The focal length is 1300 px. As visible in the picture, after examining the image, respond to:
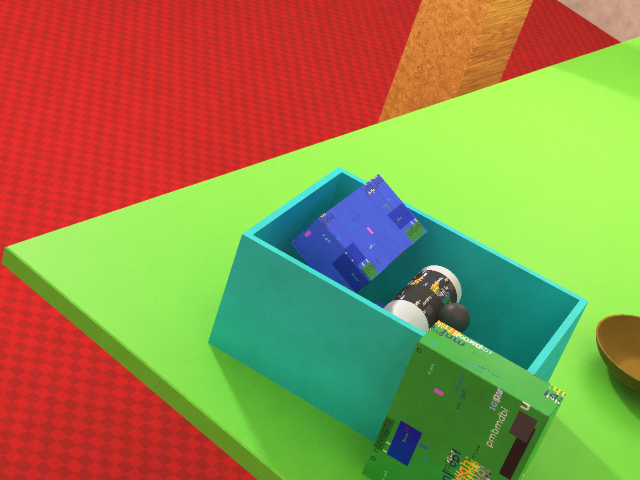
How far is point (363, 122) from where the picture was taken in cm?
416.8

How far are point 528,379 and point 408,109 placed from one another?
5.286 feet

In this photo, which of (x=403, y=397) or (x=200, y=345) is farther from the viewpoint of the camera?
(x=200, y=345)

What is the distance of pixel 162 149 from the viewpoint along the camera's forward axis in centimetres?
365.4

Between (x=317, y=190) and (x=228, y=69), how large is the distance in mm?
2554

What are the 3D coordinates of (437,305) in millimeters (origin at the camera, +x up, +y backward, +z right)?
(-82, -1623, 147)

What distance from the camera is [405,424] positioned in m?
1.473

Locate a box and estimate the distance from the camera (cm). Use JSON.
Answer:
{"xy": [359, 235], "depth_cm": 161.0}

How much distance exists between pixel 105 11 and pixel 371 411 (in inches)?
117.55

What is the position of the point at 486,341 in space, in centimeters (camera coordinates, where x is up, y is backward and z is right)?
(-13.7, -175.5, 22.4)

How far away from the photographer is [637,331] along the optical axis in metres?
1.933

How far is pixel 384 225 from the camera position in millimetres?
1658

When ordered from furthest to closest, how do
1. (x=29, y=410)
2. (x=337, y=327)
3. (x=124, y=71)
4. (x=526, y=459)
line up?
(x=124, y=71)
(x=29, y=410)
(x=337, y=327)
(x=526, y=459)

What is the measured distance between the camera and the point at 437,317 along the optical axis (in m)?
1.621

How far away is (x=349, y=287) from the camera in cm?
159.1

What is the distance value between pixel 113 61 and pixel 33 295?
1263 millimetres

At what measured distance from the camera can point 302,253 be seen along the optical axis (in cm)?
160.5

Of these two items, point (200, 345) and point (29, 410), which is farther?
point (29, 410)
